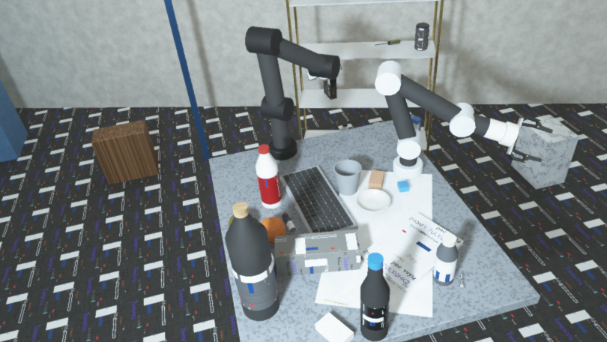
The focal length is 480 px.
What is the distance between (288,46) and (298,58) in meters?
0.054

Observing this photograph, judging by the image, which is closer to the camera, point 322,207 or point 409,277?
point 409,277

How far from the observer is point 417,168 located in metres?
1.427

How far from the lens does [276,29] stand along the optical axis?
4.303ft

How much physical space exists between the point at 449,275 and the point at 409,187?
348mm

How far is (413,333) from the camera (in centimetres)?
104.1

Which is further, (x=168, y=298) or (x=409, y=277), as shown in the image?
(x=168, y=298)

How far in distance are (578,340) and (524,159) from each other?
113.9cm

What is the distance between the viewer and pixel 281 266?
3.818 ft

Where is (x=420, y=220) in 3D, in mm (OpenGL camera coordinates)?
(315, -134, -1284)

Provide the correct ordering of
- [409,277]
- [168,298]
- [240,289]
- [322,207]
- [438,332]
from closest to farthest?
[240,289], [409,277], [322,207], [438,332], [168,298]

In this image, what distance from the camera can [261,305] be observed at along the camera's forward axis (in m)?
1.055

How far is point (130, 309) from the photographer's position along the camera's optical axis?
2307mm

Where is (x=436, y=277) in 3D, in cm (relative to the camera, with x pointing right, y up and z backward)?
(31.3, -25.1, -112.4)

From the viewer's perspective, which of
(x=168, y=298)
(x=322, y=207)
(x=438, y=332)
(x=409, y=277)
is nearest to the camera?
(x=409, y=277)

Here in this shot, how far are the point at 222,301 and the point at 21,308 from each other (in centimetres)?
101.2

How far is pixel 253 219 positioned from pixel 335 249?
277mm

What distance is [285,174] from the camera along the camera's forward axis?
1.512 meters

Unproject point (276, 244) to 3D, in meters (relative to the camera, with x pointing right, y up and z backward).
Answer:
(-0.066, -0.180, -1.177)

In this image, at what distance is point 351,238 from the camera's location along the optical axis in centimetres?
117.3

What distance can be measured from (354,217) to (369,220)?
0.041 m

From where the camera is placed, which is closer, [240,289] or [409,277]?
[240,289]

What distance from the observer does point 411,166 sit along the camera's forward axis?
1436 mm
